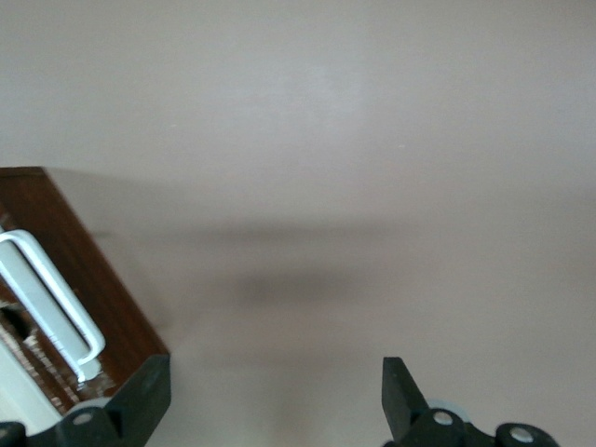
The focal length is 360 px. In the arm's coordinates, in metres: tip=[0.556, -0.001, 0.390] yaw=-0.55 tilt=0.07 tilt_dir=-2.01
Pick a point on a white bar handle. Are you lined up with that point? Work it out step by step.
White bar handle: at (50, 298)
Going straight down, the gripper lands at: (288, 201)
Gap right in the image ≈ -0.271 m
Gap up in the image ≈ -0.082 m
Image right, in the arm's axes = (cos(yaw), sin(yaw)) = (cos(-0.55), sin(-0.55)) = (0.853, -0.523)
Image up, in the arm's axes = (-sin(yaw), cos(yaw)) = (0.523, 0.853)
Move = gap right · image right + gap up · image up = -0.271 · (0.853, -0.523) + (-0.082) · (0.523, 0.853) = (-0.274, 0.072) m
New position = tip + move = (0.556, -0.001) + (-0.274, 0.072) = (0.282, 0.071) m
Distance to move = √((-0.274)² + 0.072²) = 0.283 m
Lined up (within 0.02 m)? 0.283 ≥ 0.02, so no
